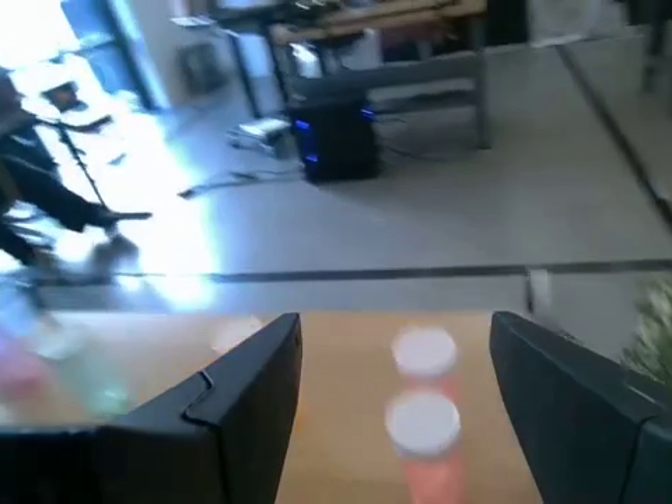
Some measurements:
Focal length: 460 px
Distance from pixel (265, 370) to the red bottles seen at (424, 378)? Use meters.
Around 0.126 meters, point to point.
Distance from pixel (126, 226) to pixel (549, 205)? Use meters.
Around 2.525 meters, point to point.
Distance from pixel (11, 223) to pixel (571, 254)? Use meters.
Around 3.137 meters, point to point.
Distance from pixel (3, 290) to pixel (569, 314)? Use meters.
Around 2.888 meters, point to point.
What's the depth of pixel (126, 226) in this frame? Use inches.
Roughly 117.6 inches from the viewpoint.
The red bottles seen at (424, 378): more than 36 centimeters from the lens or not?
Nope
